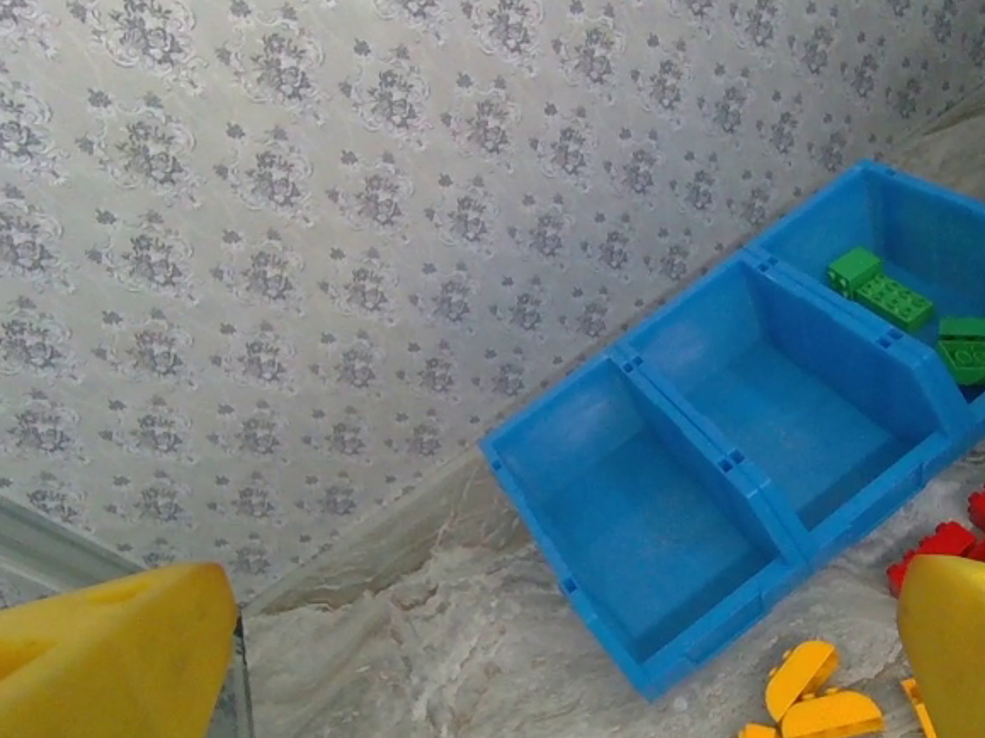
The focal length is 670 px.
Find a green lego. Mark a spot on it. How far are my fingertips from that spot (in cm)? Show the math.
Where the fingertips would meet: pixel (562, 597), depth ≈ 9.3 cm
Green lego: pixel (973, 361), depth ≈ 54.8 cm
Ahead = object depth - fingertip depth = 54.8 - 9.3 = 45.5 cm
Right of the fingertips ≈ 34.7 cm
Down from the fingertips ≈ -2.3 cm
Total distance = sqrt(ahead^2 + right^2 + down^2) = sqrt(45.5^2 + 34.7^2 + (-2.3)^2) = 57.3 cm
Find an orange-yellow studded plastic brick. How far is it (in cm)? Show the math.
Pixel: (807, 667)
Opposite edges: (766, 707), (829, 644)
Apparent span = sqrt((829 - 766)^2 + (707 - 644)^2) = 89 px
Actual span ≈ 6.0 cm
Depth = focal length * actual span / apparent span = 670 * 6.0 / 89 = 45.2 cm
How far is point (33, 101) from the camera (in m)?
0.447
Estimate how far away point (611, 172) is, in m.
0.670
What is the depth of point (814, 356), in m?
0.605
